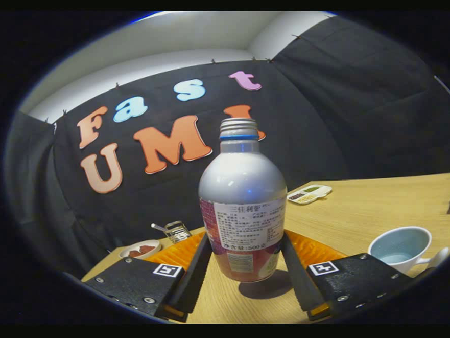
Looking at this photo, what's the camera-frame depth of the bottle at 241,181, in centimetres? It's about 10.1 centimetres away.
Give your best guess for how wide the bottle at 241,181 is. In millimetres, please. Something like 60 millimetres.
